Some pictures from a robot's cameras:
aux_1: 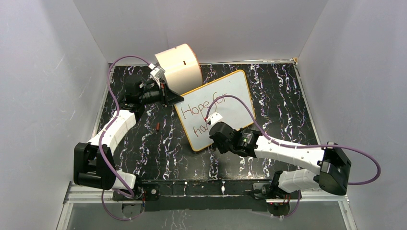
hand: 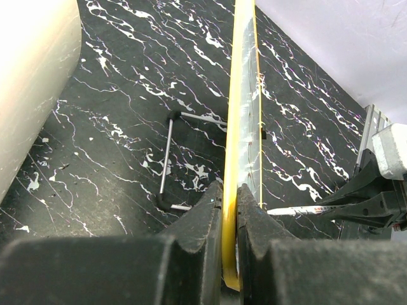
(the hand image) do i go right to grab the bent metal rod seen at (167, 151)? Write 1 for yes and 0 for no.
0

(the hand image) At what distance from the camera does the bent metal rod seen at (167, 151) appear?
393 millimetres

